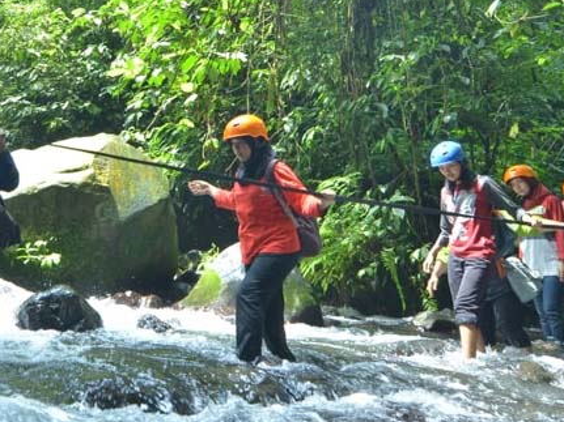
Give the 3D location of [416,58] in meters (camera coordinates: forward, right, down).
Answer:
(9.42, 1.49, -1.73)

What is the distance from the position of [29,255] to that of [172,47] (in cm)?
369

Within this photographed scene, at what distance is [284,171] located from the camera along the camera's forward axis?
239 inches

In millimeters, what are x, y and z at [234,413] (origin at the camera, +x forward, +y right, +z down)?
(4948, -293, 1206)

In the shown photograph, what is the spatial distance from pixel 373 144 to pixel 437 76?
1198 mm

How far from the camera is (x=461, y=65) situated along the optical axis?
10117 mm

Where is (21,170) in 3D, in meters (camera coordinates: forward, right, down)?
(11.18, -3.71, -0.57)

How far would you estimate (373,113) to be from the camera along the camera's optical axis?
34.3 ft

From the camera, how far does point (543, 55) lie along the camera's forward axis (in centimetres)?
911

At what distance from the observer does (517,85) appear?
414 inches

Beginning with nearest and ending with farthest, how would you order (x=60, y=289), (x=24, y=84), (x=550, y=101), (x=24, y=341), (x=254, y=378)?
(x=254, y=378) < (x=24, y=341) < (x=60, y=289) < (x=550, y=101) < (x=24, y=84)

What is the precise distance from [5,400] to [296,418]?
1.72 m

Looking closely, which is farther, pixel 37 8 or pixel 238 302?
pixel 37 8

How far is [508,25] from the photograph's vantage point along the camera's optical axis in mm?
6719

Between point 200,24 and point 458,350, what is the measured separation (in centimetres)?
420

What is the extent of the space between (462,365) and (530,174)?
239 cm

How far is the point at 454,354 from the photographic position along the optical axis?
25.9ft

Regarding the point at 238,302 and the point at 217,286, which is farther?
the point at 217,286

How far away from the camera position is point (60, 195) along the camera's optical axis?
1082 centimetres

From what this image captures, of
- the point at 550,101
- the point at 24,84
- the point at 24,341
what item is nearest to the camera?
the point at 24,341

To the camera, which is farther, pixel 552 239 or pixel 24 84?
pixel 24 84

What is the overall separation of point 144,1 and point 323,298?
493cm

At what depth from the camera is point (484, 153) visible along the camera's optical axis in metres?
10.9
